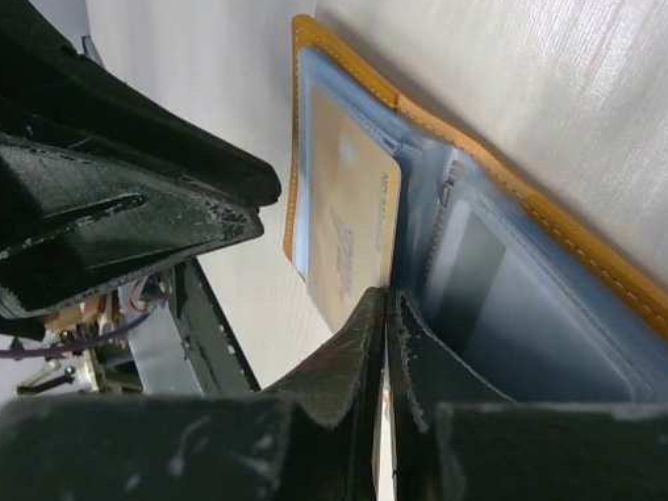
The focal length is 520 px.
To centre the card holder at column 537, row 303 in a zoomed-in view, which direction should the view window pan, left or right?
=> right
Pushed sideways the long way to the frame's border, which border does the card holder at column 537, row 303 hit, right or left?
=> left
